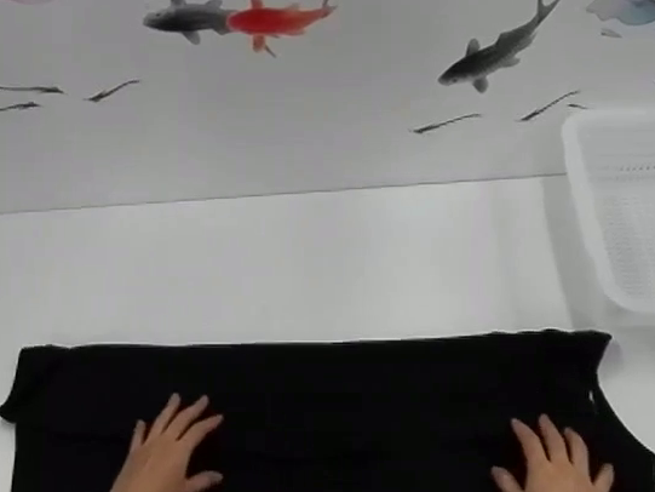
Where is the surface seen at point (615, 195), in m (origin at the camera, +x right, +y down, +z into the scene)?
(0.336, -0.057, 0.813)

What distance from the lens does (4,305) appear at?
76.6cm

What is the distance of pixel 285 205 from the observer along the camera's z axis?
2.889ft

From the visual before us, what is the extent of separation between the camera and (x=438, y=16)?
69.3cm

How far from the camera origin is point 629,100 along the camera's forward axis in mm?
784

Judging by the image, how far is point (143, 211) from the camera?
87.1 centimetres

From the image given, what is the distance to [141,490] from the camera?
544 mm

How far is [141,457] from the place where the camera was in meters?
0.59

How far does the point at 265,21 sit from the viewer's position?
0.67m

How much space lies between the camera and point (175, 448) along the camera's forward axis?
0.60 meters
